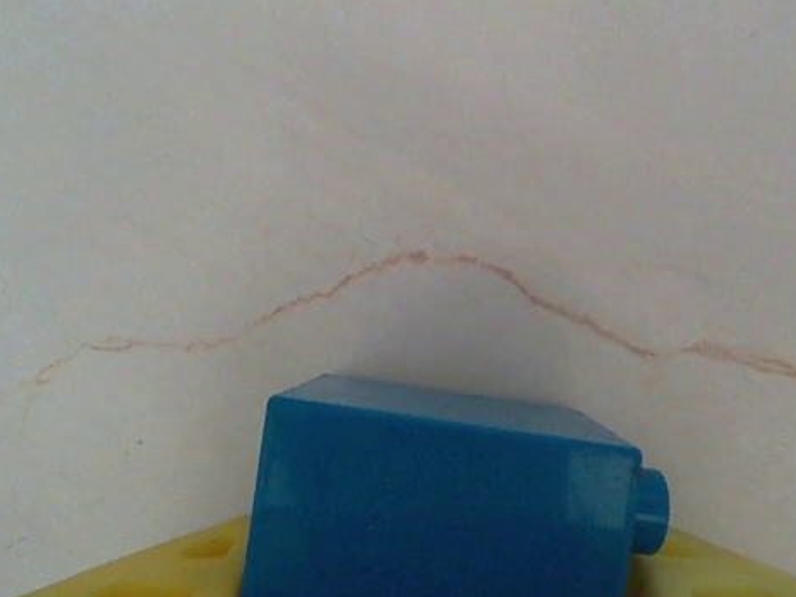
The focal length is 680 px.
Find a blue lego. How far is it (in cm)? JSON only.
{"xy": [443, 539], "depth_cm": 7.2}
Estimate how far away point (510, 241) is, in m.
0.102
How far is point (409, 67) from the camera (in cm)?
10.4
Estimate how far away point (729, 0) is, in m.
0.101
